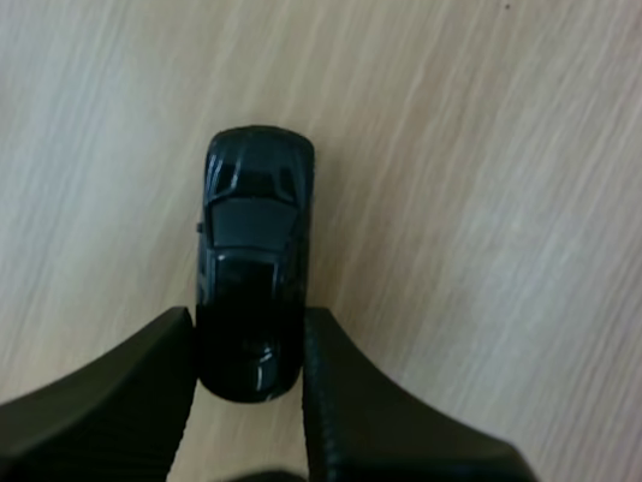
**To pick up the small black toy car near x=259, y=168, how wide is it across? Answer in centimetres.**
2.6 centimetres

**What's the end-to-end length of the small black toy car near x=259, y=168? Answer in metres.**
0.066 metres

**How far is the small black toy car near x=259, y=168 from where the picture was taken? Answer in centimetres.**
10.8 centimetres

